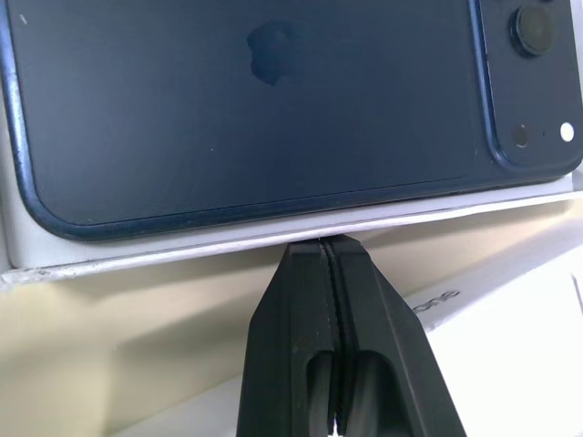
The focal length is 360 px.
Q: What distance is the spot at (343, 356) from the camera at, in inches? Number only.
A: 2.4
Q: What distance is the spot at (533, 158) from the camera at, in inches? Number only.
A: 4.6
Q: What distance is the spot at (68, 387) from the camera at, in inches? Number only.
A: 4.3
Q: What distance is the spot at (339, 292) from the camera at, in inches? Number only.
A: 2.8
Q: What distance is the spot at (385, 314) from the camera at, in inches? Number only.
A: 2.5
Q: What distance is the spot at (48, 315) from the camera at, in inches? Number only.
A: 4.4
